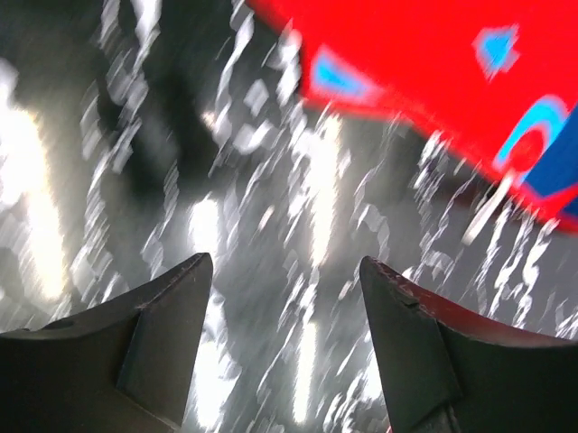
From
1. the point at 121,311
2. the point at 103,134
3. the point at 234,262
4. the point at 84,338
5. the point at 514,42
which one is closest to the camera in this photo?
the point at 84,338

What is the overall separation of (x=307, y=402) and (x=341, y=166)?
197 mm

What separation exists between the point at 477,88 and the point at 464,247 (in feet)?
0.427

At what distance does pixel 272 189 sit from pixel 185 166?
51 mm

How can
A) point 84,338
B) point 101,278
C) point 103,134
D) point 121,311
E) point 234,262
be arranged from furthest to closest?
point 234,262 > point 101,278 > point 103,134 > point 121,311 > point 84,338

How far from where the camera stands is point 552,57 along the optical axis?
0.260m

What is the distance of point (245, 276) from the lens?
0.219m

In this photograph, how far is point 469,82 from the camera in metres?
0.236

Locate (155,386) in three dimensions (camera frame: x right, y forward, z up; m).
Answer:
(-0.034, 0.089, -0.043)

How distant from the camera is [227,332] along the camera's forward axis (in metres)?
0.228

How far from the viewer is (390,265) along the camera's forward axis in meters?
0.269

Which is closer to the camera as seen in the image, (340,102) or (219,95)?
(219,95)

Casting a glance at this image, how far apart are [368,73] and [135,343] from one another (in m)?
0.186

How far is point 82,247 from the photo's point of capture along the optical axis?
0.568 ft

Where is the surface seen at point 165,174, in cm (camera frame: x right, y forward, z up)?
(-6.3, 17.7, 2.3)

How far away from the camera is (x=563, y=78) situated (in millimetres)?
272

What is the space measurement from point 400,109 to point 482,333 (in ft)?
0.597

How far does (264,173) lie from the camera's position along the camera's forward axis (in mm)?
199

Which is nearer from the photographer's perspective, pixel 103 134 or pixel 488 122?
pixel 103 134

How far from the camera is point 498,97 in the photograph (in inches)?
9.94

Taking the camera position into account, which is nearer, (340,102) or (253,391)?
(340,102)

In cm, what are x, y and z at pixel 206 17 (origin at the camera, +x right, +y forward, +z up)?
(-3.8, 15.9, 9.2)

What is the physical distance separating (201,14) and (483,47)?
18.4 cm
